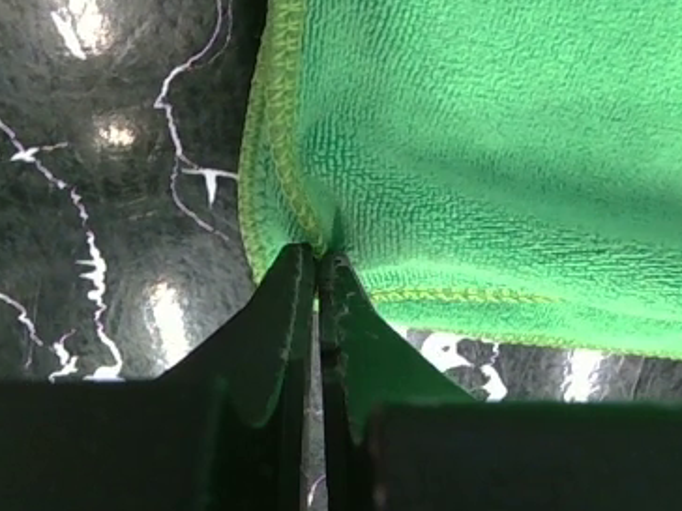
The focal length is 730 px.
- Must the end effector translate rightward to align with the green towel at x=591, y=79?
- yep
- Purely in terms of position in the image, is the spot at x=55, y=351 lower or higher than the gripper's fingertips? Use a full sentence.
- In the image, the spot at x=55, y=351 appears lower than the gripper's fingertips.
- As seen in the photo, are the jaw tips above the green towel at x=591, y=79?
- Nope.
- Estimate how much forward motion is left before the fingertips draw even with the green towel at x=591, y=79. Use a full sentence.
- The fingertips would draw level with the green towel at x=591, y=79 after a forward move of 24 millimeters.
